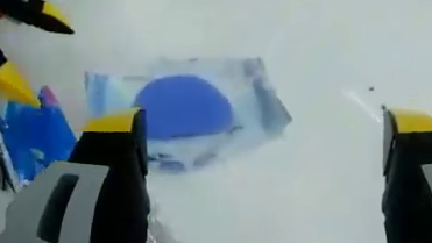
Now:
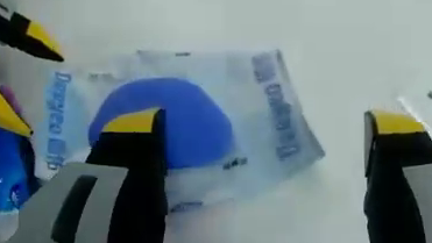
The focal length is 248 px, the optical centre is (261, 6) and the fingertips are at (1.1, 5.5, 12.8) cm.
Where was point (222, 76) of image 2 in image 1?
[222, 73]
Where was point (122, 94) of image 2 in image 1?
[152, 87]
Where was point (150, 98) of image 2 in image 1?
[170, 89]
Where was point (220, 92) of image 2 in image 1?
[222, 84]
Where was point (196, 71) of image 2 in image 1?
[203, 70]
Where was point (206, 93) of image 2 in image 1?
[212, 84]
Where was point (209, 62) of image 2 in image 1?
[211, 64]
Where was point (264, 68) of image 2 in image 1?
[251, 68]
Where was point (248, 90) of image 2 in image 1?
[240, 82]
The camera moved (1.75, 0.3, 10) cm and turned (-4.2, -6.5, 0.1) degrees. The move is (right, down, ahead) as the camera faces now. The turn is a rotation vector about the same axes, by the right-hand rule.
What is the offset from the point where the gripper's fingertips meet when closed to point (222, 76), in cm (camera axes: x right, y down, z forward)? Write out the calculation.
Same point in image 1: (222, 73)
Lens distortion: small
Corrected for the turn = (222, 73) rotated by (4.2, 6.5, -0.1) degrees = (251, 53)
Parallax in x = 251 − 222 = 29 px
Pixels from centre = 251 − 261 = -10 px
Depth = (focal length × move right − pixels from centre × move ahead) ÷ parallax = (248 × 1.75 − (-10) × 10) ÷ 29 = (434 − (-100)) ÷ 29 = 534 ÷ 29 = 18.4 cm
Right of the camera ≈ -3.0 cm
Down from the camera ≈ 5.4 cm
Offset = (right, down, depth) − fingertips = (-3.0, 5.4, 18.4) − (1.1, 5.5, 12.8) = (-4.1, -0.1, 5.6) cm
Would closing now pinch that exact spot? no
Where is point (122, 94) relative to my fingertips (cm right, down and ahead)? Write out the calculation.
Same point in image 1: (152, 87)
Lens distortion: too large to triangulate
Estimated depth ≈ 16.6 cm
Right of the camera ≈ -11.1 cm
Down from the camera ≈ 7.1 cm
Offset = (right, down, depth) − fingertips = (-11.1, 7.1, 16.6) − (1.1, 5.5, 12.8) = (-12.2, 1.6, 3.8) cm
Would closing now pinch that exact spot? no
